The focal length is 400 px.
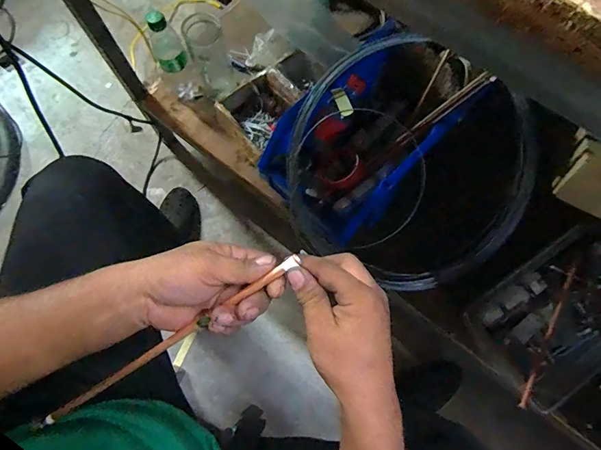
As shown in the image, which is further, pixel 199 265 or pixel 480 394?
pixel 480 394

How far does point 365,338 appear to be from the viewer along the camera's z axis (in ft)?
1.001

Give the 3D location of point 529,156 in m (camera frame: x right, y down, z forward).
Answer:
(0.381, -0.115, 0.658)

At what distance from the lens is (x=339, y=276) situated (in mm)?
322

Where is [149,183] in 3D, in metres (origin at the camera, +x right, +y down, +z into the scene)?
(-0.391, -0.107, 1.024)

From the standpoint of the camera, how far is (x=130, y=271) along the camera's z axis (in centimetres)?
34.2

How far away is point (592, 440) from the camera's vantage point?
2.213 feet

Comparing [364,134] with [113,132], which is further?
[113,132]

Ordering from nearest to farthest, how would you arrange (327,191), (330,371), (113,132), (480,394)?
(330,371), (327,191), (480,394), (113,132)

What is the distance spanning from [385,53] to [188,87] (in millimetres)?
409

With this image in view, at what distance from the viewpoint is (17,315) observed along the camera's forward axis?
0.331 metres

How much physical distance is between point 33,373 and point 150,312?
113mm

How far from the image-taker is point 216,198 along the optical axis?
1.031 m

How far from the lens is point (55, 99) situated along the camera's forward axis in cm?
109.6

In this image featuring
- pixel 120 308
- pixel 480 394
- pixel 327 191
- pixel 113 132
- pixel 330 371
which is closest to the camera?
pixel 330 371

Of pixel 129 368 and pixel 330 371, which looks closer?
pixel 330 371

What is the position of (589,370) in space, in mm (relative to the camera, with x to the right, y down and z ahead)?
(443, 223, 605)

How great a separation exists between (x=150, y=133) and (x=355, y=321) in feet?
3.036

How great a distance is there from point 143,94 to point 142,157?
25.0cm

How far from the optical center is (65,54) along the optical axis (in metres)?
1.144

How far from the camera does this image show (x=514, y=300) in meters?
0.651

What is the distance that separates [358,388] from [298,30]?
2.214 ft

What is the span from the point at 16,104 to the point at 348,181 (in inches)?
38.58
